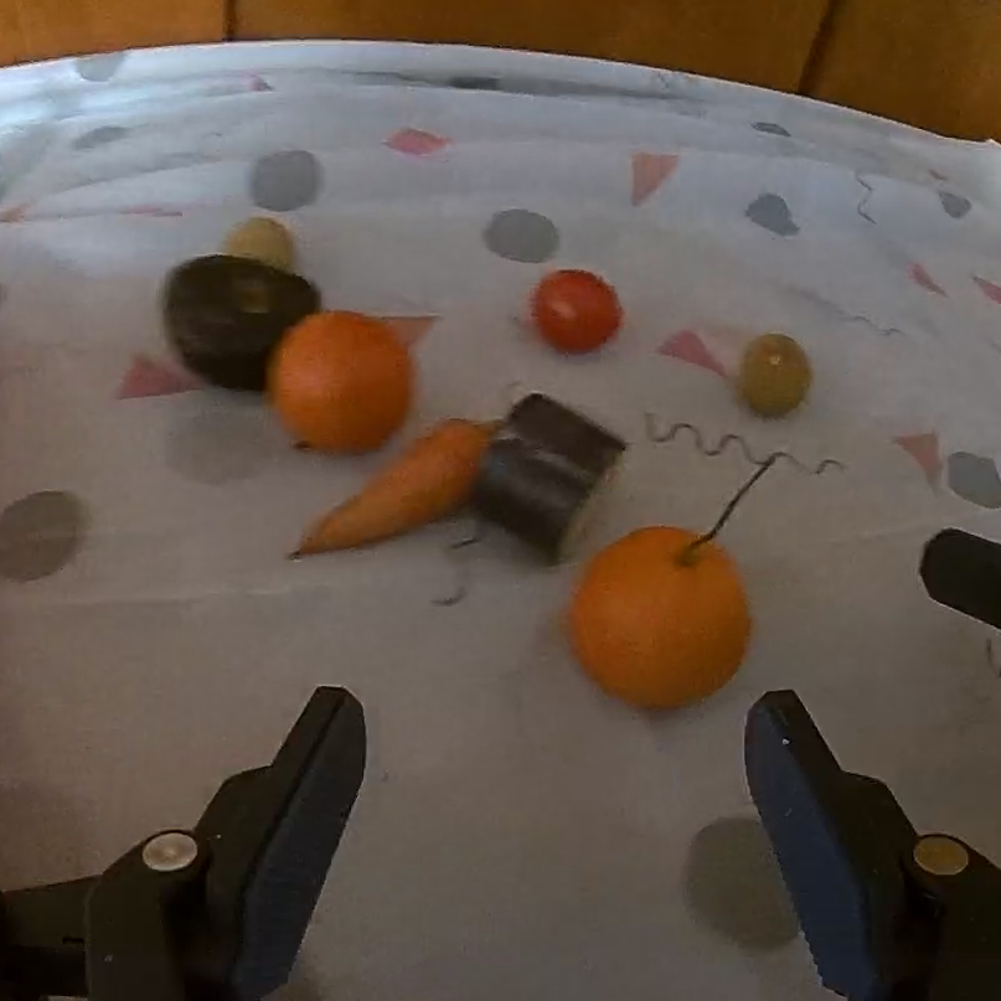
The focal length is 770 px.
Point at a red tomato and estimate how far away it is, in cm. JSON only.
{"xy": [574, 311], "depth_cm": 24.8}
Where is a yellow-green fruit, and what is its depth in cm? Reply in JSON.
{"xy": [777, 373], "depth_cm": 25.0}
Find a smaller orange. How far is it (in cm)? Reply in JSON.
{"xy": [341, 380], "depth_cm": 18.5}
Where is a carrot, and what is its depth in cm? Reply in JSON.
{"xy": [397, 490], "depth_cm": 18.6}
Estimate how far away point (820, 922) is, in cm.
7.6
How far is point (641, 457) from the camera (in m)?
0.231
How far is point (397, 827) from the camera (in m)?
0.139
